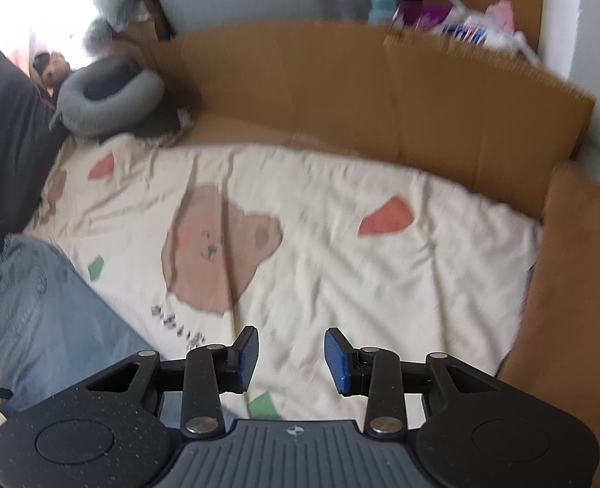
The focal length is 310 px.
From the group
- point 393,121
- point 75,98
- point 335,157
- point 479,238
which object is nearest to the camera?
point 479,238

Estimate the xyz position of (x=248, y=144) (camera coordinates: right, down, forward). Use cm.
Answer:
(-9.7, -19.1, 56.9)

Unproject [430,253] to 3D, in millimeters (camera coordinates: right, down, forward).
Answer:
(149, 10, 334)

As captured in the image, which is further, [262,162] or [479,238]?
[262,162]

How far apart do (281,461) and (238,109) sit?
0.67 meters

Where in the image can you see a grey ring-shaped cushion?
[106, 96]

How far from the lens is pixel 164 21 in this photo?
0.53 meters

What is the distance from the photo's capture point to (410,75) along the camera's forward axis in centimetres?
30.2

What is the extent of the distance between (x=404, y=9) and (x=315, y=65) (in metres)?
0.16

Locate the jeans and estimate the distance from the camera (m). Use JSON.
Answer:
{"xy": [47, 319], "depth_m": 0.383}

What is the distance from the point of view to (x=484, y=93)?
254 mm

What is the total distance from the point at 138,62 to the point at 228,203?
0.54 metres

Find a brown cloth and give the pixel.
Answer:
(574, 290)

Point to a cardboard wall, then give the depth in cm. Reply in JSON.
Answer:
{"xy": [384, 100], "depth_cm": 36.9}

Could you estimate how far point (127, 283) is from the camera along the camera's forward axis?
1.334ft

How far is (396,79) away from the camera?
323 millimetres

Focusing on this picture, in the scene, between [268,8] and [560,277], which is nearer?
[560,277]

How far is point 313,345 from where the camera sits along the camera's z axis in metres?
0.31

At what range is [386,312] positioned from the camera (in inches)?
12.21

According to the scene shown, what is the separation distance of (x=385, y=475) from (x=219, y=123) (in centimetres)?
70.8

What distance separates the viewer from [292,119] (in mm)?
531
